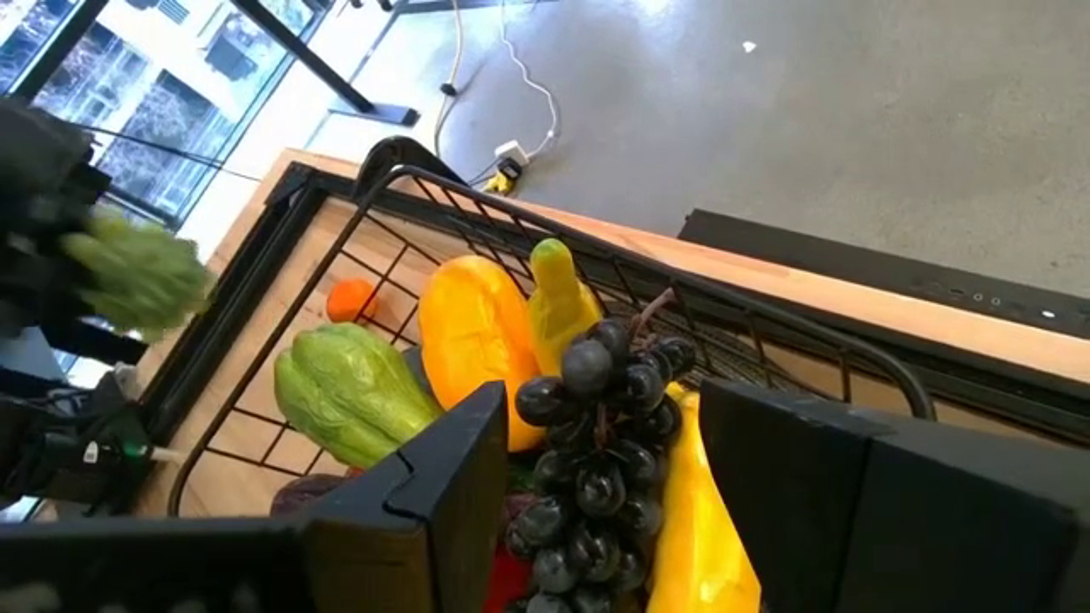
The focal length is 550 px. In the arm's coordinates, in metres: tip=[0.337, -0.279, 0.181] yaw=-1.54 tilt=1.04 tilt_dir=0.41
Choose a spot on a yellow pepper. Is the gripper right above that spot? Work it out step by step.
Yellow pepper: at (702, 579)
Where the gripper would land: (800, 542)
Error right in the image: about -0.021 m
Error up in the image: about -0.020 m
Image right, in the arm's axes = (cos(yaw), sin(yaw)) = (cos(-1.54), sin(-1.54)) = (0.031, -1.000)
Image up, in the arm's axes = (-sin(yaw), cos(yaw)) = (1.000, 0.031)
Move = error right * image right + error up * image up = -0.021 * (0.031, -1.000) + (-0.020) * (1.000, 0.031) = (-0.021, 0.020) m
Goal = tip + move = (0.337, -0.279) + (-0.021, 0.020) = (0.316, -0.259) m
Length of the move = sqrt((-0.021)^2 + 0.020^2) = 0.029 m
Lined up (within 0.02 m)? 0.029 >= 0.02, so no
